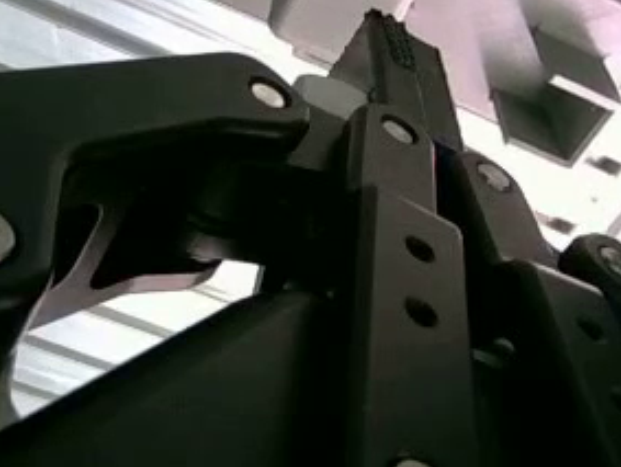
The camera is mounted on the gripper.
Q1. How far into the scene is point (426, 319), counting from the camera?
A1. About 9.1 cm

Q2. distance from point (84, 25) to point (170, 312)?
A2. About 17.3 cm

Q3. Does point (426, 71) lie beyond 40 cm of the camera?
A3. No

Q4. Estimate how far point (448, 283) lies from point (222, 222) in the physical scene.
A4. About 3.6 cm

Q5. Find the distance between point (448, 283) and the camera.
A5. About 9.6 cm

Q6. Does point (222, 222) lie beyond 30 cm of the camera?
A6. No

